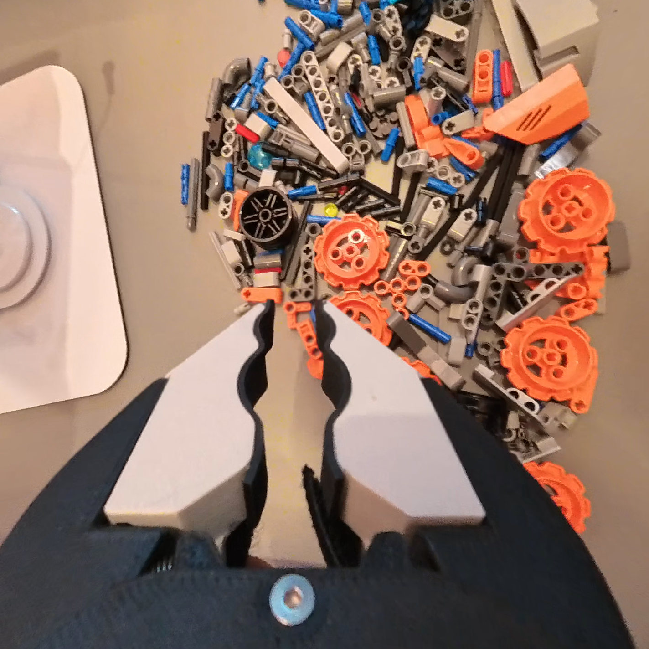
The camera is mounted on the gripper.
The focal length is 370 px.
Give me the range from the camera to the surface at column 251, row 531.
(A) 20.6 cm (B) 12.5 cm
(A) 20.6 cm

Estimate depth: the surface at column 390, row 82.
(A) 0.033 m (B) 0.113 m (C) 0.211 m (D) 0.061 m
(C) 0.211 m

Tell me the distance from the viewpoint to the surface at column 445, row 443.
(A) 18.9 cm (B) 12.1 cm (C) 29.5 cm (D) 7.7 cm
(D) 7.7 cm

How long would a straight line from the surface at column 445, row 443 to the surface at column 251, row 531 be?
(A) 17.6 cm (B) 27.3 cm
(A) 17.6 cm

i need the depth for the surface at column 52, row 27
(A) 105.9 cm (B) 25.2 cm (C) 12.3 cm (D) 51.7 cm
(B) 25.2 cm

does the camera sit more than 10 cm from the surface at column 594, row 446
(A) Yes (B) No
(A) Yes

